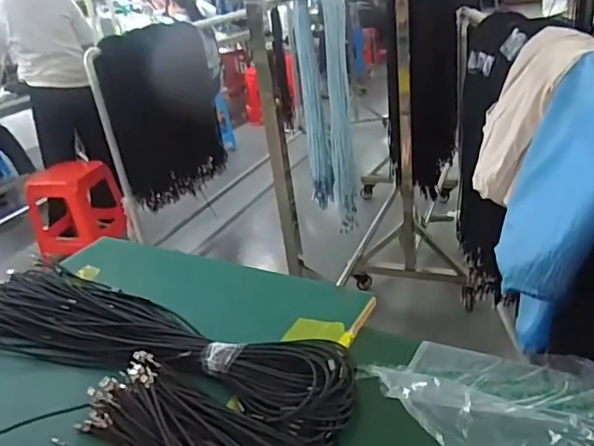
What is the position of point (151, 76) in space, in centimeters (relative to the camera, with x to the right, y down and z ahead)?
(-62.5, -63.0, 228.1)

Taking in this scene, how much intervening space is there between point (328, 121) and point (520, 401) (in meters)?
1.22

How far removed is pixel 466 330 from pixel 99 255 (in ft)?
4.12

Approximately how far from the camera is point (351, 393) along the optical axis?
61.9cm

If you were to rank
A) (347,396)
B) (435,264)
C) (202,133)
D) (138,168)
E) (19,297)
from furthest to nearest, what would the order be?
(202,133), (138,168), (435,264), (19,297), (347,396)

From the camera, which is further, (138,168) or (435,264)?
(138,168)

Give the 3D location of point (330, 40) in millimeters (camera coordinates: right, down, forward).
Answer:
(103, -549, 1570)

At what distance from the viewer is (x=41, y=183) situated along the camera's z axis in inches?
104.73

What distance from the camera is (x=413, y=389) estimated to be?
1.900 feet

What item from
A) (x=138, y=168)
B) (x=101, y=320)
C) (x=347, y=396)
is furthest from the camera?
(x=138, y=168)

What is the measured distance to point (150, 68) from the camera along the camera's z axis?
226.4 centimetres

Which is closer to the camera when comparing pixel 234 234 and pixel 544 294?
pixel 544 294

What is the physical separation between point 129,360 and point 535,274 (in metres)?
0.64

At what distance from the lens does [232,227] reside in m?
2.74

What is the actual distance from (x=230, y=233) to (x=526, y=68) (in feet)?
6.11

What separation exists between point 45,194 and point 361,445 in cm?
245.3

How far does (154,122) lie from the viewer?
7.704ft

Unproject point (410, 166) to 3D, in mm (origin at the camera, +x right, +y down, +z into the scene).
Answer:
(403, -200, 1836)

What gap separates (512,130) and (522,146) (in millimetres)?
65

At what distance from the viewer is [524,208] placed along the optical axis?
894 millimetres

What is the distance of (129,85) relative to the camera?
86.96 inches

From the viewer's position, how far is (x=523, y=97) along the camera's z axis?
1.03 m
